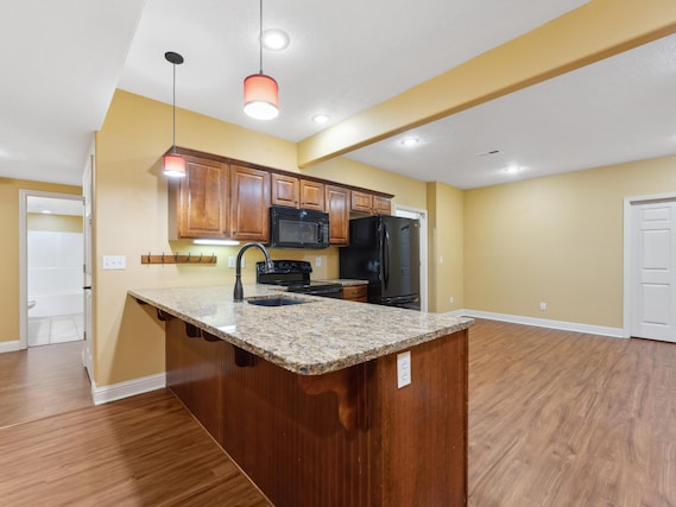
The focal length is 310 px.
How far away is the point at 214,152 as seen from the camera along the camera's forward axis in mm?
3075

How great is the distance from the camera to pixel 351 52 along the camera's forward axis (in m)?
2.18

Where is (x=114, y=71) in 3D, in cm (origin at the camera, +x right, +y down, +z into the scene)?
(-132, -107, 180)

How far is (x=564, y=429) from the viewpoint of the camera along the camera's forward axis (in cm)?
224

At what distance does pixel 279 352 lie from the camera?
0.89 metres

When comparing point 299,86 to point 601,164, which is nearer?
point 299,86

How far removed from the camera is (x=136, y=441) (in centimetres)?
199

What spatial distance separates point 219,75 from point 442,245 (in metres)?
4.70

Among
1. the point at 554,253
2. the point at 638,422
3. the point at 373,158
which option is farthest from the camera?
the point at 554,253

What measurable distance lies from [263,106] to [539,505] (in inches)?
92.4

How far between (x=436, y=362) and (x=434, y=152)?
3.59 m

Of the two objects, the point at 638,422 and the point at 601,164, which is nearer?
the point at 638,422

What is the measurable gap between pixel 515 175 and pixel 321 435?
5493mm

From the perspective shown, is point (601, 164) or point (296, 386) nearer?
point (296, 386)

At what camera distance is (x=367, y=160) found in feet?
15.0

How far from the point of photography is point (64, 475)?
5.47ft

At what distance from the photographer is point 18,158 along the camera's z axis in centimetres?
312

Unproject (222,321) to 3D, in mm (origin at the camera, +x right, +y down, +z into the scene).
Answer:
(-496, 290, 1323)

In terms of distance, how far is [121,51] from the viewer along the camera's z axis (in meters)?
1.63

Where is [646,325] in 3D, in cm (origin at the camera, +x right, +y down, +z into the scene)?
(432, 102, 465)

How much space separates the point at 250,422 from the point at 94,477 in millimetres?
931

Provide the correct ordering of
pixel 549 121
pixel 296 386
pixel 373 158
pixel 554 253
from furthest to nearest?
pixel 554 253
pixel 373 158
pixel 549 121
pixel 296 386

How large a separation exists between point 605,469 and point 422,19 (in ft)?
9.12
